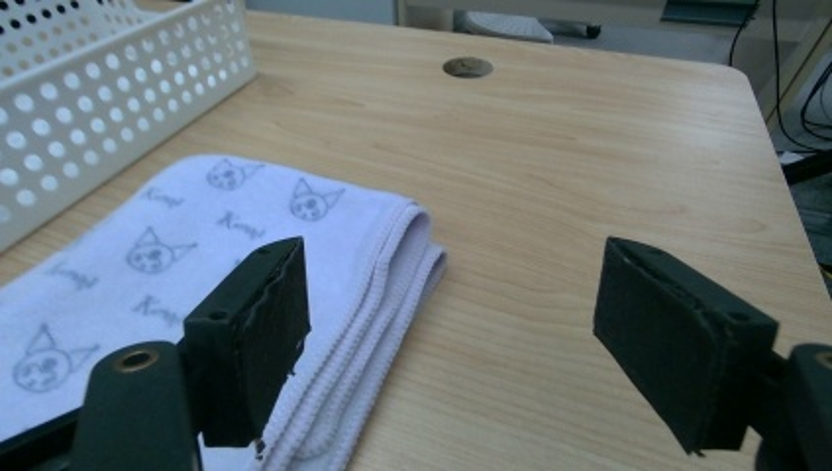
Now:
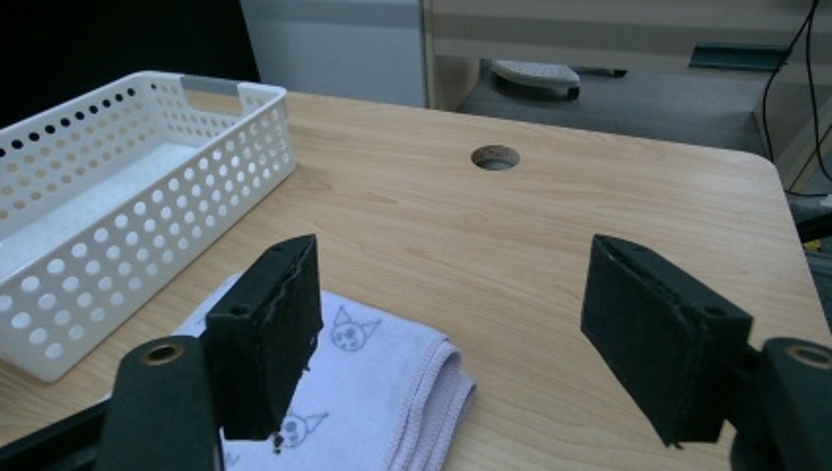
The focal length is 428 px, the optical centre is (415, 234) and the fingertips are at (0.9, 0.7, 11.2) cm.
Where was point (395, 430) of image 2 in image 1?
[358, 287]
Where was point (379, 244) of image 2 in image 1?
[345, 141]
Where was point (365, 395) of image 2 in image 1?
[327, 259]
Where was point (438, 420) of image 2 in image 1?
[405, 282]
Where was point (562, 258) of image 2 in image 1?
[536, 151]
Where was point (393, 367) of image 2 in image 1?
[357, 232]
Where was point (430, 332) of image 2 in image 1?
[396, 198]
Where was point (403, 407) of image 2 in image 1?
[368, 265]
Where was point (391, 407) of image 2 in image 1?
[355, 267]
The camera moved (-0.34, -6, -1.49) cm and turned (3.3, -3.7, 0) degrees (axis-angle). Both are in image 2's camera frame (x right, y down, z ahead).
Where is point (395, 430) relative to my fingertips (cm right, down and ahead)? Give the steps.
Same point in image 1: (358, 287)
Lens distortion: small
Without the rotation = (358, 287) rotated by (-3.3, 3.7, 0) degrees = (386, 312)
Disparity in y = 312 - 430 = -118 px
Pixels from centre = 312 - 234 = 78 px
Depth = (focal length × move down - pixels from centre × move ahead) / disparity = (428 × (-6) - 78 × (-1.49)) / (-118) = (-2568 - (-116.22)) / (-118) = -2451.78 / (-118) = 20.8 cm
Right of the camera = (x - centre x) × depth / focal length = (395 - 415) × 20.8 / 428 = -1.0 cm
Down from the camera = (y - centre y) × depth / focal length = (430 - 234) × 20.8 / 428 = 9.5 cm
Offset = (right, down, depth) - fingertips = (-1.0, 9.5, 20.8) - (0.9, 0.7, 11.2) = (-1.9, 8.8, 9.6) cm
Between the fingers? no
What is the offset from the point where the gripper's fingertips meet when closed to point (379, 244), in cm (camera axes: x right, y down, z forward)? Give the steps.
Same point in image 1: (345, 141)
Lens distortion: small
Without the rotation = (345, 141) rotated by (-3.3, 3.7, 0) degrees = (374, 167)
Disparity in y = 167 - 244 = -77 px
Pixels from centre = 167 - 234 = -67 px
Depth = (focal length × move down - pixels from centre × move ahead) / disparity = (428 × (-6) - (-67) × (-1.49)) / (-77) = (-2568 - 99.83) / (-77) = -2667.83 / (-77) = 34.6 cm
Right of the camera = (x - centre x) × depth / focal length = (379 - 415) × 34.6 / 428 = -2.9 cm
Down from the camera = (y - centre y) × depth / focal length = (244 - 234) × 34.6 / 428 = 0.8 cm
Offset = (right, down, depth) - fingertips = (-2.9, 0.8, 34.6) - (0.9, 0.7, 11.2) = (-3.8, 0.1, 23.4) cm
Between the fingers? no
